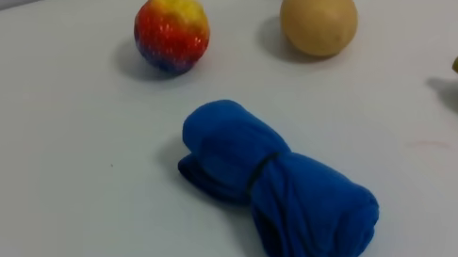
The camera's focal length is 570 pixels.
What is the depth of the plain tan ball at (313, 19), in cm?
52.5
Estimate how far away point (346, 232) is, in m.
0.393
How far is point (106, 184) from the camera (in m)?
0.491
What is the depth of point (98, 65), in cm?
58.7
